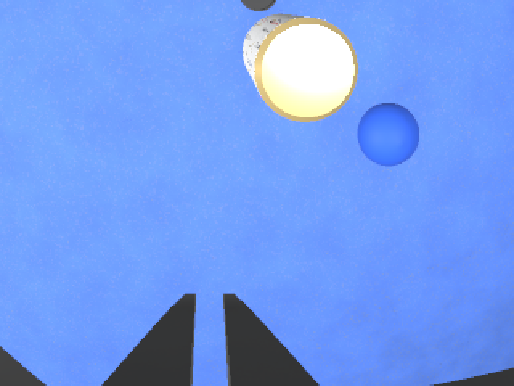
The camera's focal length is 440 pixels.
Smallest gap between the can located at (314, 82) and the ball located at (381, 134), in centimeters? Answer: 5.7 cm
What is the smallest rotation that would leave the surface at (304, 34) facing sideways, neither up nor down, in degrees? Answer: 90 deg
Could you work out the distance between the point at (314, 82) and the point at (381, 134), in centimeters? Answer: 11.8 cm
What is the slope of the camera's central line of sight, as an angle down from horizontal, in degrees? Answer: 65 deg
